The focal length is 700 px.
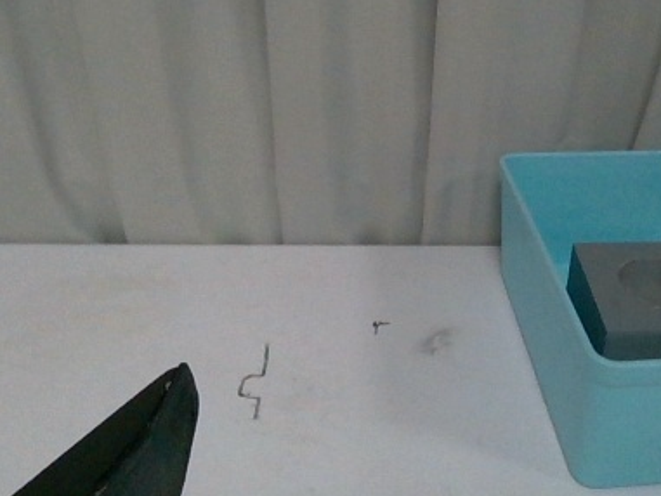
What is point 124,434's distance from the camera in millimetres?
86

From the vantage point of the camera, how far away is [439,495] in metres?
0.388

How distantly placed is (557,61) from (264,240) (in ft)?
0.944

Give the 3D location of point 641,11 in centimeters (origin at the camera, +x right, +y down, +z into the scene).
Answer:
(22.5, -17.2, 47.6)

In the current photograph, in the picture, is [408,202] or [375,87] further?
[408,202]

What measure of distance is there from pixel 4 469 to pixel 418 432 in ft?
0.802

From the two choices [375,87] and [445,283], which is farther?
[445,283]

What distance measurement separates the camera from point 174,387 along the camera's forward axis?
0.096 m

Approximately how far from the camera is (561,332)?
0.386 m

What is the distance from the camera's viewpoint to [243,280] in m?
0.577

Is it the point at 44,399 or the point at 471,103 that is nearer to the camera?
the point at 44,399

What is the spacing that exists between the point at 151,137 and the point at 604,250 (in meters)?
0.346

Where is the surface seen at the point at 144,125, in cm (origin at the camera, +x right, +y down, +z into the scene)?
(-14.0, -9.4, 54.3)

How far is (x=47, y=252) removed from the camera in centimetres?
62.9

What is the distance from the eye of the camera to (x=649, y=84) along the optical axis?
1.659 ft

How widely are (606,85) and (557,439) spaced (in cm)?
27.1

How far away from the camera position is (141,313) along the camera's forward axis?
54.6 centimetres

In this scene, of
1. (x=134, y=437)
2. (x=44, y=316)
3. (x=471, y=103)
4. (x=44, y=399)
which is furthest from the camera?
(x=44, y=316)

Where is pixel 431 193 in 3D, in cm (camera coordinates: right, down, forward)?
(8.4, -4.5, 56.7)

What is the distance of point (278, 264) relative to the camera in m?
0.595

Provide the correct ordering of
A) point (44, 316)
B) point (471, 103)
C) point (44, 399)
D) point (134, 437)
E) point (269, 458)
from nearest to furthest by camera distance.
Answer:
point (134, 437)
point (269, 458)
point (44, 399)
point (471, 103)
point (44, 316)

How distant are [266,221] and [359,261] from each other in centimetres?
8.8

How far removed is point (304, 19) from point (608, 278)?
267 mm
